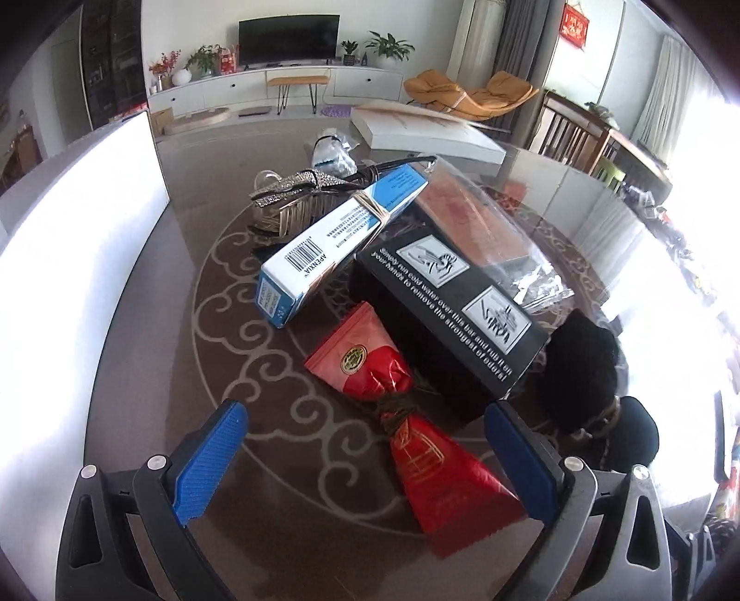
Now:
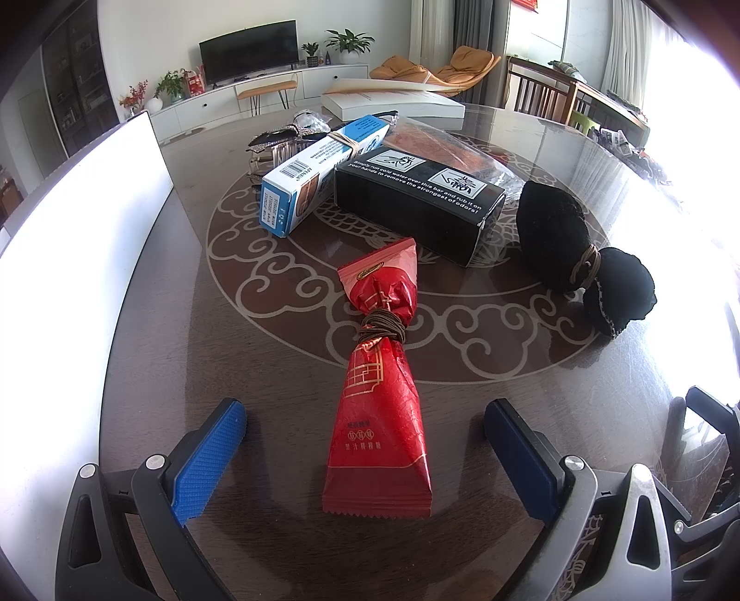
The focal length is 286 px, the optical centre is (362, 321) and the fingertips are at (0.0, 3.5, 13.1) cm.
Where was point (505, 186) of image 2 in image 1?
[537, 287]
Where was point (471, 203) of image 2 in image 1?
[502, 362]
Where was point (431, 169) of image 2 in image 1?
[470, 288]
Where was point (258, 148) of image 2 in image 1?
[264, 201]
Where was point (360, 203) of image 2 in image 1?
[375, 299]
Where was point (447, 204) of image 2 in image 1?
[473, 360]
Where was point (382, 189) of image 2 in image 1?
[405, 310]
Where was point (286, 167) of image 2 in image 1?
[295, 250]
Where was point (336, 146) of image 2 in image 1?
[361, 216]
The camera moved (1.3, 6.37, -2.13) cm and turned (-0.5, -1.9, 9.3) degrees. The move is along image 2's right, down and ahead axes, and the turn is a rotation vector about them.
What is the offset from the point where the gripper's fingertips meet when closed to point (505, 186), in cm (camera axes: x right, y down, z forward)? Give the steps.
Same point in image 1: (537, 287)
Lens distortion: too large to triangulate
Depth ≈ 20.8 cm
Right of the camera ≈ 12.6 cm
Down from the camera ≈ -11.9 cm
From the fingertips = (right, down, depth) - fingertips = (12.6, -11.9, 20.8) - (0.0, 3.5, 13.1) = (12.6, -15.4, 7.7) cm
Is that point where the fingertips would close? no
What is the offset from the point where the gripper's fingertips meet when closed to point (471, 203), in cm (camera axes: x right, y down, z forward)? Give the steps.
Same point in image 1: (502, 362)
Lens distortion: too large to triangulate
Depth ≈ 14.3 cm
Right of the camera ≈ 6.1 cm
Down from the camera ≈ -6.7 cm
From the fingertips = (right, down, depth) - fingertips = (6.1, -6.7, 14.3) - (0.0, 3.5, 13.1) = (6.1, -10.2, 1.2) cm
Is that point where the fingertips would close? no
